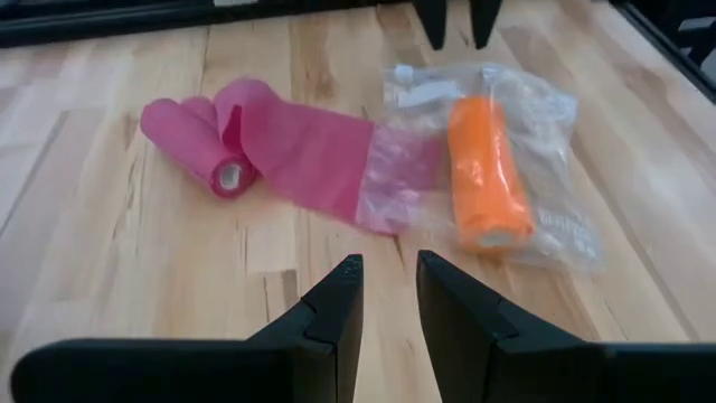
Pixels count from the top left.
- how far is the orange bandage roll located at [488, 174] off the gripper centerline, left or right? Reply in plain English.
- Laterally, the orange bandage roll located at [488, 174] lies away from the gripper tips by 7.0 centimetres right.
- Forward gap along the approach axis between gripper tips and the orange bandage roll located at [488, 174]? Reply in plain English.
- The orange bandage roll located at [488, 174] lies ahead of the gripper tips, along the gripper axis, by 12.6 centimetres.
